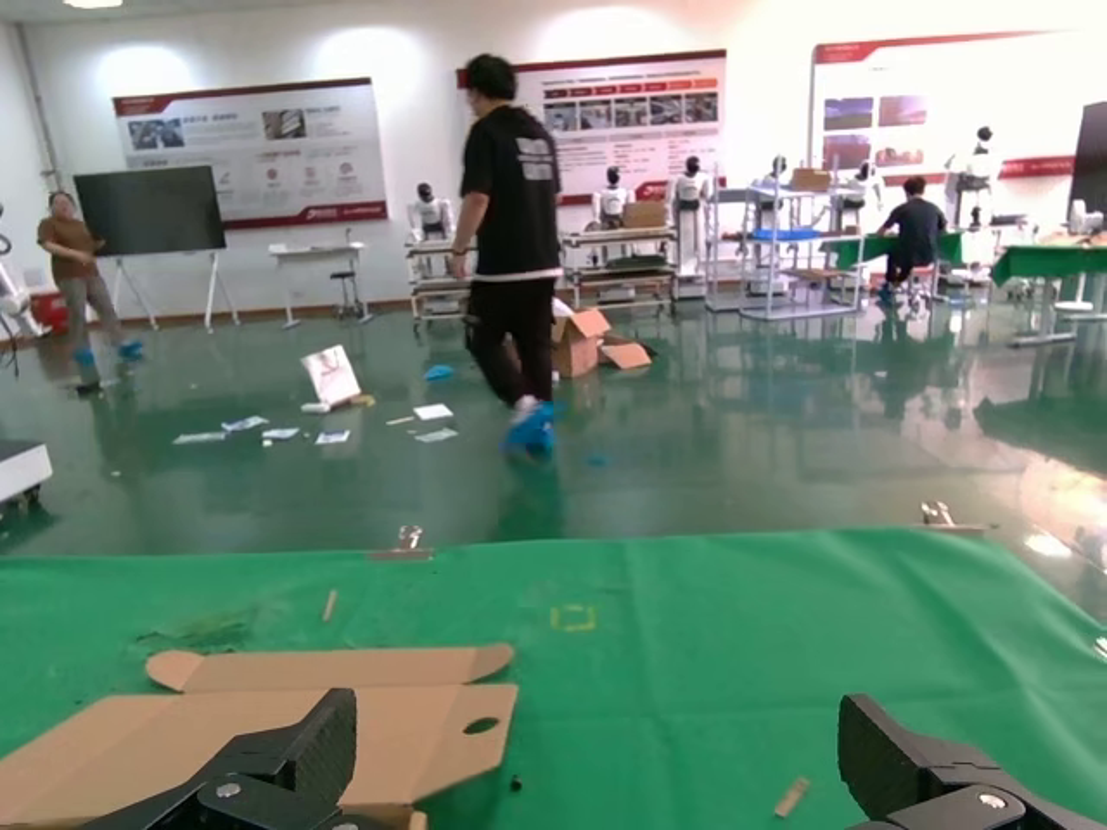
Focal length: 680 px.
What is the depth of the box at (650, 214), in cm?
722.7
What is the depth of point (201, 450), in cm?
358.6
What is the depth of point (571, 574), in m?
0.69
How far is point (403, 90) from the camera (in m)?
6.71
